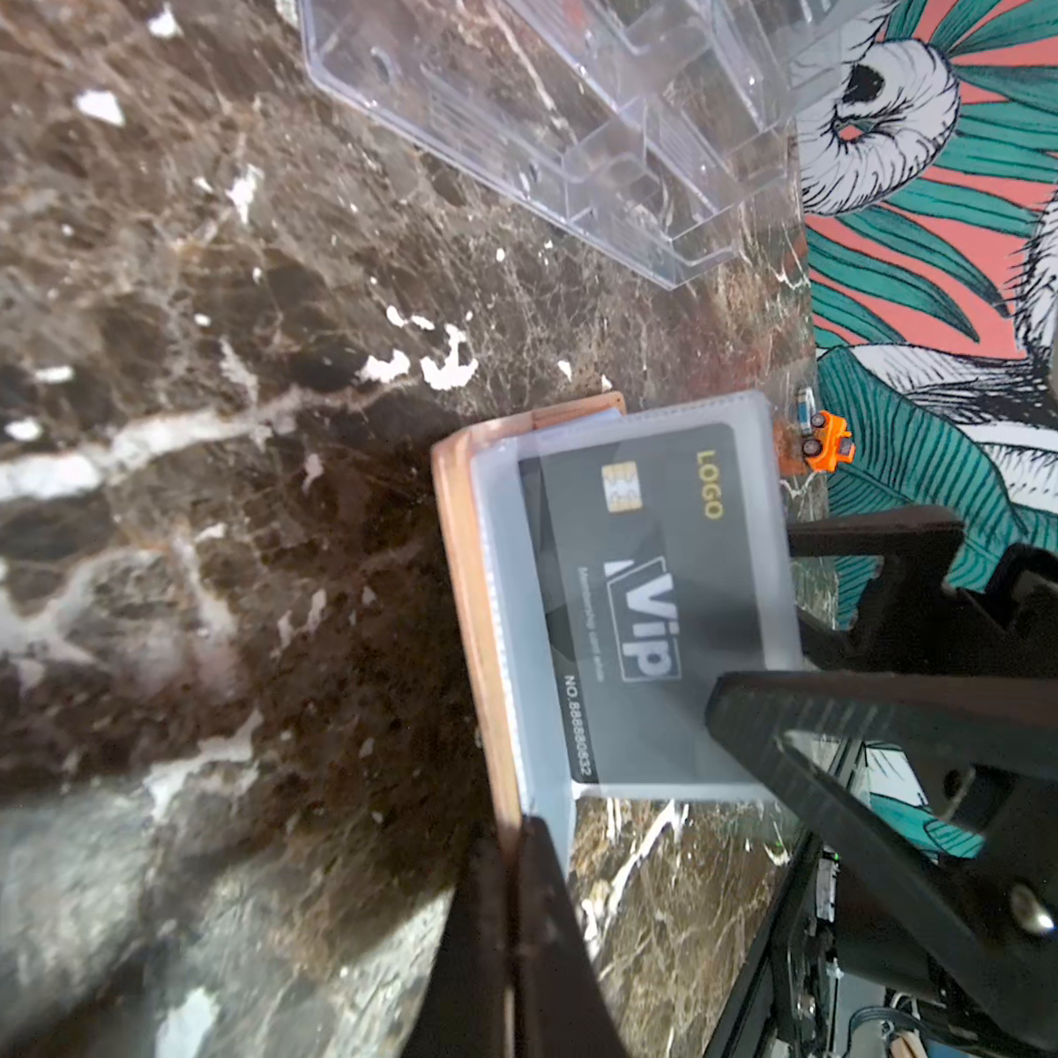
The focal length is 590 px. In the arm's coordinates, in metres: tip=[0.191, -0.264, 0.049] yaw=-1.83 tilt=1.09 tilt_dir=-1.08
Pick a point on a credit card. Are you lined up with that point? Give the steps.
Credit card: pixel (650, 604)
Spot straight below the gripper: (358, 809)
Offset right in the image ≈ 0.048 m
Offset up in the image ≈ 0.038 m
Image right, in the arm's axes = (cos(yaw), sin(yaw)) = (cos(-1.83), sin(-1.83)) = (-0.256, -0.967)
Image up, in the arm's axes = (-sin(yaw), cos(yaw)) = (0.967, -0.256)
Move = offset right × image right + offset up × image up = 0.048 × (-0.256, -0.967) + 0.038 × (0.967, -0.256) = (0.024, -0.056) m
New position = tip + move = (0.191, -0.264) + (0.024, -0.056) = (0.215, -0.320) m
Length of the move = √(0.024² + (-0.056)²) = 0.061 m
Lined up (within 0.02 m)? 0.061 ≥ 0.02, so no
